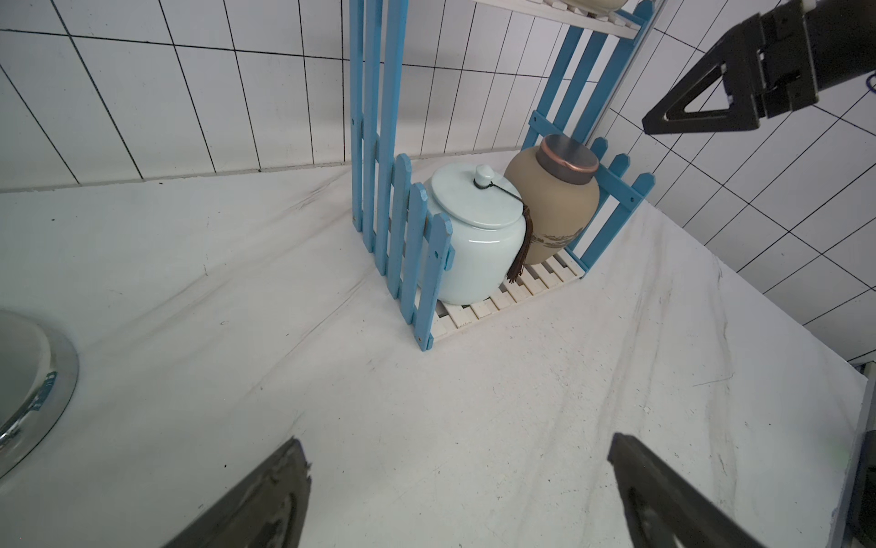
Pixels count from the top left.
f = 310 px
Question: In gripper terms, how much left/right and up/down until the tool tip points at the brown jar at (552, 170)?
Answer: right by 11.2 centimetres / up by 3.0 centimetres

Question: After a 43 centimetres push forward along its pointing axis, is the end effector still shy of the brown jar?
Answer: no

